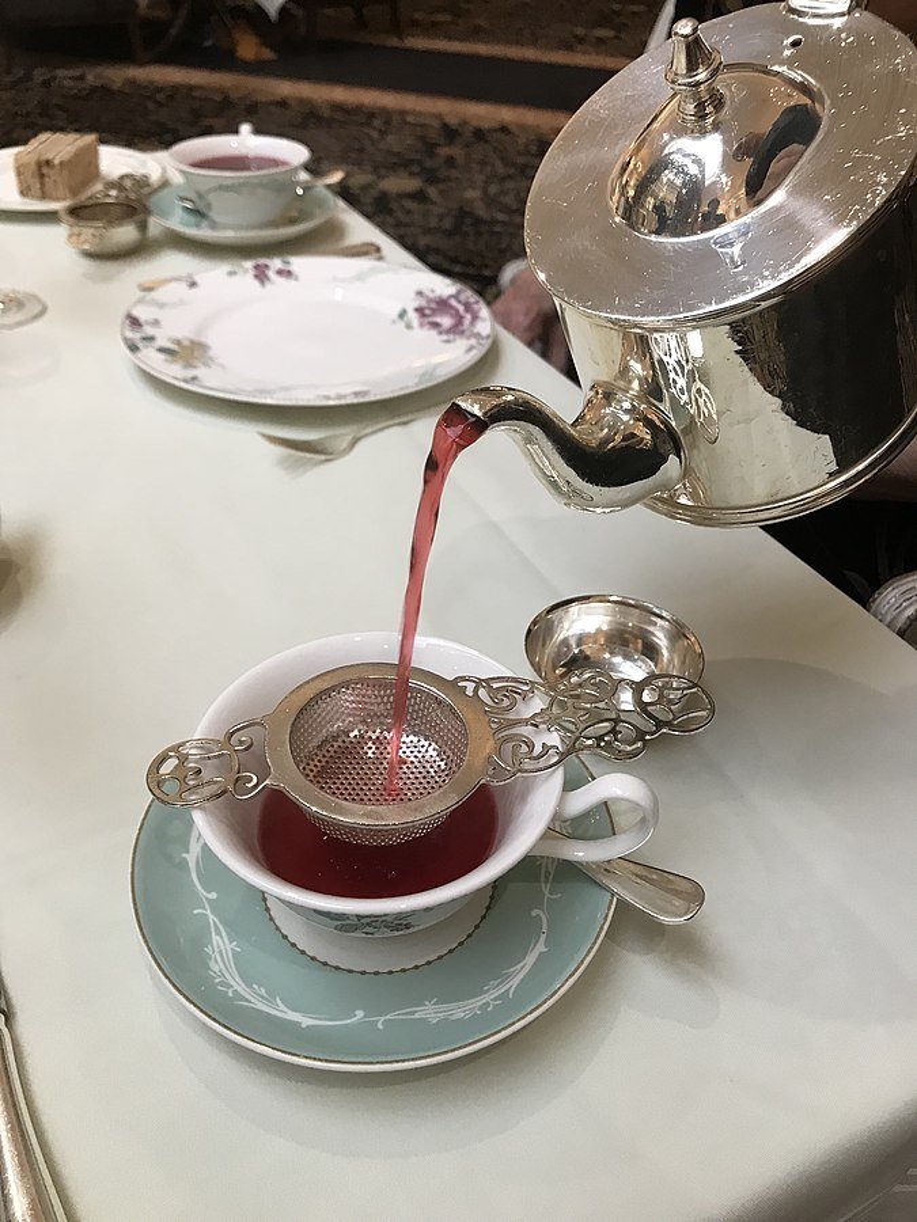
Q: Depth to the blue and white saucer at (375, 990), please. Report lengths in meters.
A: Roughly 0.439m from the viewpoint.
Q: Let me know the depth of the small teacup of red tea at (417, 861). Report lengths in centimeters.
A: The depth is 46.6cm.
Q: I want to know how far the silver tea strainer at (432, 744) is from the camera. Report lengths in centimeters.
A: Estimated at 48.1cm.
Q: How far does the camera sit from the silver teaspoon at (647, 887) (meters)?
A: 0.461m from the camera.
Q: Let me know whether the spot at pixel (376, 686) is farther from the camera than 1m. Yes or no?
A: no
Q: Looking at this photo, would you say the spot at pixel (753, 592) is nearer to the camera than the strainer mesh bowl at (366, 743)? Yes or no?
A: no
